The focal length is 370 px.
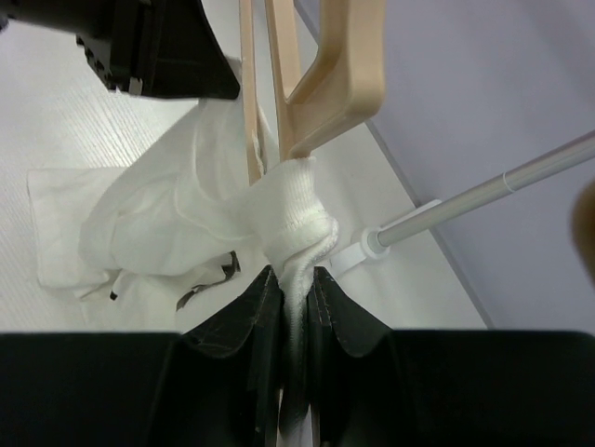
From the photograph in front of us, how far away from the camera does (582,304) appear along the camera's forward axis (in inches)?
22.16

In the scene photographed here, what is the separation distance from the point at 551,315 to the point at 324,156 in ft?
1.52

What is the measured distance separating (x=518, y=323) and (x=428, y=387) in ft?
2.52

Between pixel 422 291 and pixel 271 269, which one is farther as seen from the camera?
pixel 422 291

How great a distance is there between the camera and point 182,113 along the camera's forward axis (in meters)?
0.50

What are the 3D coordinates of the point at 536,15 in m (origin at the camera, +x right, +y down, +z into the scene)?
(0.296, -0.252, 0.442)

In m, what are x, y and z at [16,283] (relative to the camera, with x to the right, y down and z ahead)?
(-0.283, 0.063, 0.368)

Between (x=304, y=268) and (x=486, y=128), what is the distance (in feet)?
1.78

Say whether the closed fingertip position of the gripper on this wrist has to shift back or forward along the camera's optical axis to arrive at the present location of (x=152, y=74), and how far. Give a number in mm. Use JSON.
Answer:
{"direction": "forward", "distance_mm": 57}

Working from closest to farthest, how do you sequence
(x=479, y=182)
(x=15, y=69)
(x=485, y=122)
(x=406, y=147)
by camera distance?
(x=15, y=69) < (x=485, y=122) < (x=479, y=182) < (x=406, y=147)

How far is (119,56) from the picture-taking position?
18.7cm

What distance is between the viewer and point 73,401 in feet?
0.10

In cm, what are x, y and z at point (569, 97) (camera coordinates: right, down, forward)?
(34.7, -15.7, 45.6)

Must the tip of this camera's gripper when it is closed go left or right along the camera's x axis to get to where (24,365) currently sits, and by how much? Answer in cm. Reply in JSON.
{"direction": "left", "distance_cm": 2.4}

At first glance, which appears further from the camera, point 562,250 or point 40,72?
point 562,250

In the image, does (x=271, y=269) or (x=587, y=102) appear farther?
(x=587, y=102)

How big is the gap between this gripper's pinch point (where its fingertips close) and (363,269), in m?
0.44

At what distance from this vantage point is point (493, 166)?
56.7cm

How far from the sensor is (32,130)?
1.346ft

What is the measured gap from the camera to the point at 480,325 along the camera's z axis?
0.67 m

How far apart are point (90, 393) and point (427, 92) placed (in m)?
0.65

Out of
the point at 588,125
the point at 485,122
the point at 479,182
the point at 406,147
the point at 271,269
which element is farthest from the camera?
the point at 406,147

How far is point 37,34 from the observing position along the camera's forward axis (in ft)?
1.45

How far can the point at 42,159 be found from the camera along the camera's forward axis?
1.338 feet

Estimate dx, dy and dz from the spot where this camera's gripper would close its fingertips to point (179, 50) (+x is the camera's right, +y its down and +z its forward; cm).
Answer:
(-6.9, -12.3, 6.9)

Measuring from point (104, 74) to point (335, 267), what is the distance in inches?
15.63

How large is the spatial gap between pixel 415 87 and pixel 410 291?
1.107ft
